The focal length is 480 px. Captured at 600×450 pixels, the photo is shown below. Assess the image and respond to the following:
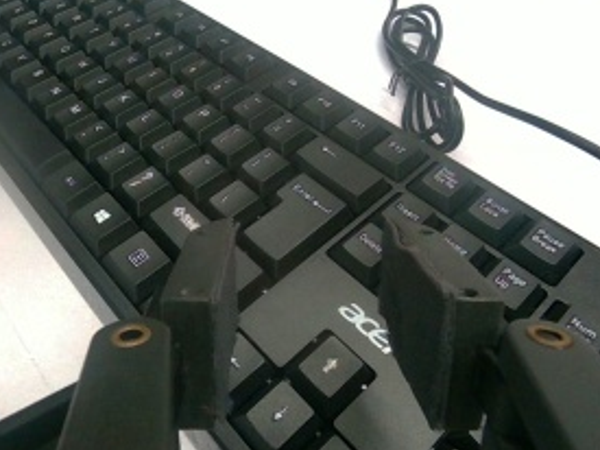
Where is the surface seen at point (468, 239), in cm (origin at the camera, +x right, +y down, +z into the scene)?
(5.3, 0.5, 15.5)

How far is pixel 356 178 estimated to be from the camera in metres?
0.17

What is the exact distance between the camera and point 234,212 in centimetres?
16.1

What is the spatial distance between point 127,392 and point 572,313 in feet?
0.43

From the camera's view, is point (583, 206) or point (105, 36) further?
point (105, 36)

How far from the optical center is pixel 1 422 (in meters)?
0.06

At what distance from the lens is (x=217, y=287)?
0.252 ft

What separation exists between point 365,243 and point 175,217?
0.211 ft

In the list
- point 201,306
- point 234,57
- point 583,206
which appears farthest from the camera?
point 234,57

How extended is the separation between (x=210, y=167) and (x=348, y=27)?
0.504 feet

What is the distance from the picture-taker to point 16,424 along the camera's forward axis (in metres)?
0.06

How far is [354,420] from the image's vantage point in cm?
12.4

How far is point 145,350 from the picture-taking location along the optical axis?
6.6cm

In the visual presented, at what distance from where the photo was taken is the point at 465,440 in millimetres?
121

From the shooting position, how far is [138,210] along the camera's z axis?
0.16 m

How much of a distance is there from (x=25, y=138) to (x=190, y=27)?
0.325ft

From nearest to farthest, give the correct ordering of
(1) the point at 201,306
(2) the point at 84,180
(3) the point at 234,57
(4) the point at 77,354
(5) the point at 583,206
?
(1) the point at 201,306 → (4) the point at 77,354 → (2) the point at 84,180 → (5) the point at 583,206 → (3) the point at 234,57

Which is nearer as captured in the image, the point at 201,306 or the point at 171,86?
the point at 201,306

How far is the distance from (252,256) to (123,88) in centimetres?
10.6

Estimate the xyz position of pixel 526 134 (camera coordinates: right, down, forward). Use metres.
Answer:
(0.102, -0.041, 0.222)

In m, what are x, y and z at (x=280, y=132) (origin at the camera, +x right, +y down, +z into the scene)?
(-0.008, -0.036, 0.186)

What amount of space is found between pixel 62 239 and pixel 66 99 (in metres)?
0.07

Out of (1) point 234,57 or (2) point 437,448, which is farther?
(1) point 234,57
